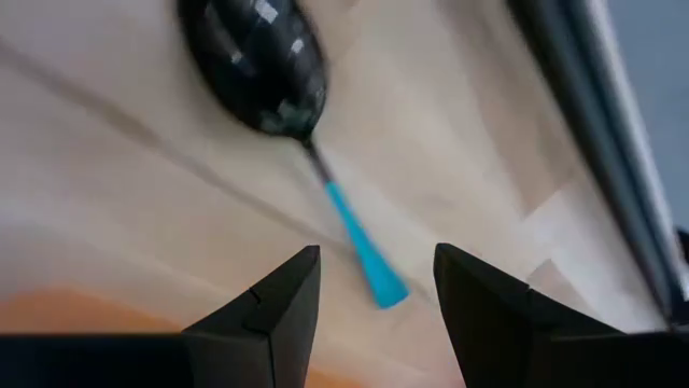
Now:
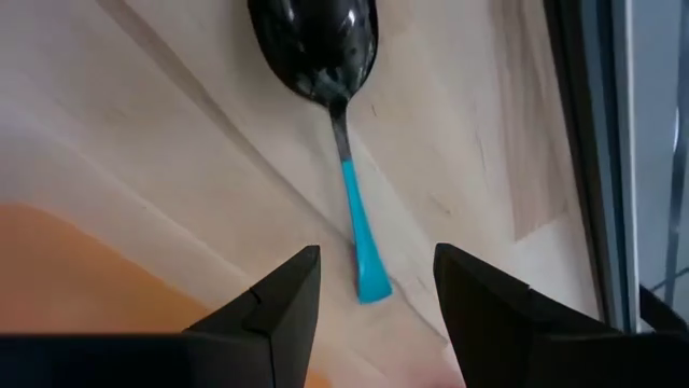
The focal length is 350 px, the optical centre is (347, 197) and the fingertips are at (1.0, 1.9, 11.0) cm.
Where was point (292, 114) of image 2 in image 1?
[264, 151]
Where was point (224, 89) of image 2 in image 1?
[192, 143]
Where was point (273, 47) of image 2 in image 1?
[227, 97]
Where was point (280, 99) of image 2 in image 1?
[248, 140]
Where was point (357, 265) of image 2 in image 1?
[366, 274]
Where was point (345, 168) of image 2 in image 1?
[331, 189]
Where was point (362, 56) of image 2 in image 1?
[316, 81]
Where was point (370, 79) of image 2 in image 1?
[331, 98]
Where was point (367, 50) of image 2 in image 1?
[319, 73]
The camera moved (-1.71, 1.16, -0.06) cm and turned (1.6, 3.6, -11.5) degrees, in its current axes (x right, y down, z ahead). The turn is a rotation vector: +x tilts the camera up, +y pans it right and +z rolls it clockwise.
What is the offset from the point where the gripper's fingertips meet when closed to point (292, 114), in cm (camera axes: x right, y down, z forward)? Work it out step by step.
Match in image 1: (264, 151)
Lens distortion: small
With the camera's turn undone = (264, 151) rotated by (-1.6, -3.6, 11.5) degrees = (251, 142)
Disparity in x = 251 - 292 = -41 px
Pixels from centre = 251 - 347 = -96 px
Depth = (focal length · move right - pixels from centre · move ahead) / disparity = (350 · (-1.71) - (-96) · (-0.06)) / (-41) = (-598.5 - 5.76) / (-41) = -604.26 / (-41) = 14.7 cm
Right of the camera = (x - centre x) · depth / focal length = (292 - 347) · 14.7 / 350 = -2.3 cm
Down from the camera = (y - centre y) · depth / focal length = (114 - 197) · 14.7 / 350 = -3.5 cm
From the fingertips = (right, down, depth) - fingertips = (-2.3, -3.5, 14.7) - (1.0, 1.9, 11.0) = (-3.3, -5.4, 3.7) cm
Between the fingers? no
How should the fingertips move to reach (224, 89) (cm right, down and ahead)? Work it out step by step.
Match in image 1: (192, 143)
Lens distortion: small
With the camera's turn undone = (192, 143) rotated by (-1.6, -3.6, 11.5) degrees = (179, 119)
Disparity in x = 179 - 224 = -45 px
Pixels from centre = 179 - 347 = -168 px
Depth = (focal length · move right - pixels from centre · move ahead) / disparity = (350 · (-1.71) - (-168) · (-0.06)) / (-45) = (-598.5 - 10.08) / (-45) = -608.58 / (-45) = 13.5 cm
Right of the camera = (x - centre x) · depth / focal length = (224 - 347) · 13.5 / 350 = -4.7 cm
Down from the camera = (y - centre y) · depth / focal length = (89 - 197) · 13.5 / 350 = -4.2 cm
From the fingertips = (right, down, depth) - fingertips = (-4.7, -4.2, 13.5) - (1.0, 1.9, 11.0) = (-5.7, -6.1, 2.5) cm
Between the fingers? no
